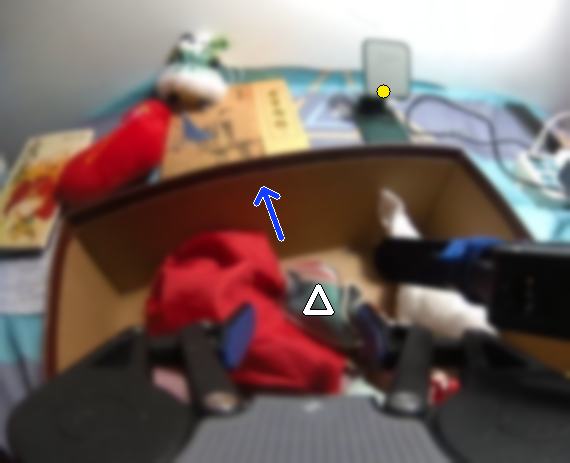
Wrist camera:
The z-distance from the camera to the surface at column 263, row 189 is 9.0 inches.
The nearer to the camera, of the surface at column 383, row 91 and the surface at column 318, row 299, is the surface at column 318, row 299.
